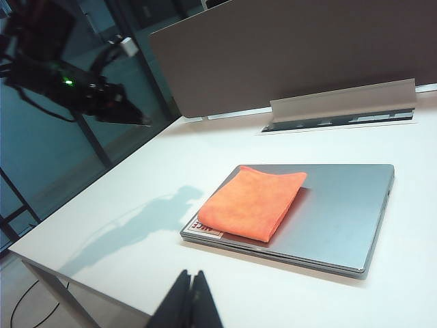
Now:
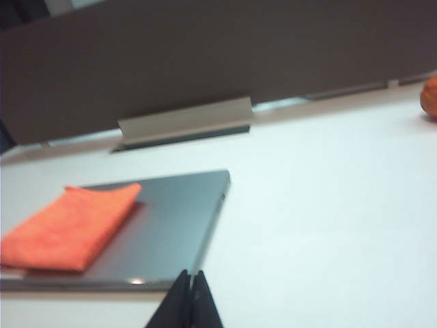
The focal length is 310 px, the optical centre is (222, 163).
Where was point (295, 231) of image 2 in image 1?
out of view
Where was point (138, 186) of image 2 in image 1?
[304, 174]
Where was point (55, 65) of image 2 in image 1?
[219, 50]
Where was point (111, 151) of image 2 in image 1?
[262, 129]
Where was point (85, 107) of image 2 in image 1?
[240, 87]
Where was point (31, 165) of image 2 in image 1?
[196, 136]
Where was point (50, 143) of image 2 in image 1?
[208, 117]
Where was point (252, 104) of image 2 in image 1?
[416, 85]
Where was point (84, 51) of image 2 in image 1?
[245, 37]
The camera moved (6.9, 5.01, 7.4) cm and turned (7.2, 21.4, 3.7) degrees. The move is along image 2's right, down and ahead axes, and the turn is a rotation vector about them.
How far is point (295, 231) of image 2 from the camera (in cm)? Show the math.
Match in image 1: out of view, so can't triangulate
Depth ~ 36.4 cm
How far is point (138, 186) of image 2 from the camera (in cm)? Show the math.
Match in image 1: (304, 174)
Lens distortion: small
Corrected for the turn = (304, 174) rotated by (-7.2, -21.4, -3.7) degrees = (188, 211)
Shift in x = 188 - 138 = 50 px
Pixels from centre = 188 - 222 = -34 px
Depth = (focal length * move right - pixels from centre * move ahead) / shift = (310 * 6.9 - (-34) * 7.4) / 50 = (2139 - (-251.6)) / 50 = 2390.6 / 50 = 47.8 cm
